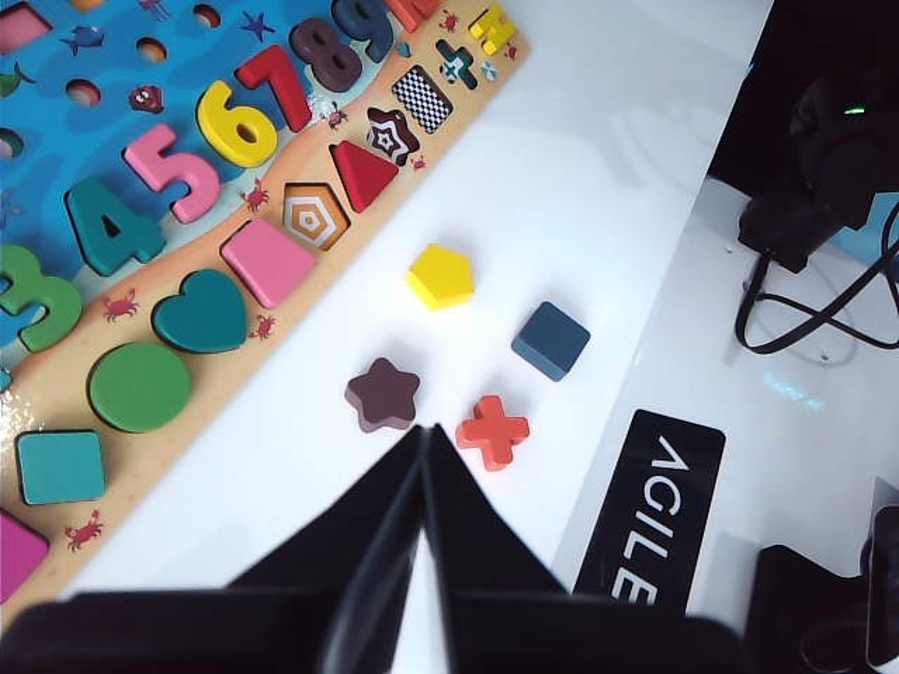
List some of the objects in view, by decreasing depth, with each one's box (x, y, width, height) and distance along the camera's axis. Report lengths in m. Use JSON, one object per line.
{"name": "brown star block", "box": [367, 107, 53, 60], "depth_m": 0.370}
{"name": "red triangle block", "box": [330, 140, 69, 73], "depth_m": 0.344}
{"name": "dark blue square block", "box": [511, 302, 79, 79], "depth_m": 0.343}
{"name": "yellow pentagon block", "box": [407, 244, 68, 65], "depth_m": 0.341}
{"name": "red cross block", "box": [455, 395, 75, 75], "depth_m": 0.310}
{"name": "brown star block", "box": [344, 357, 76, 75], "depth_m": 0.300}
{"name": "pink trapezoid block", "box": [221, 218, 95, 90], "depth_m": 0.298}
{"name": "teal heart block", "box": [152, 268, 95, 86], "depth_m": 0.277}
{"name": "pink number five", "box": [122, 124, 99, 99], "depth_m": 0.275}
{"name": "green circle block", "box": [87, 343, 104, 89], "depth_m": 0.253}
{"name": "wooden puzzle board", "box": [0, 0, 528, 623], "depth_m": 0.241}
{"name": "teal square block", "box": [17, 430, 88, 75], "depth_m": 0.233}

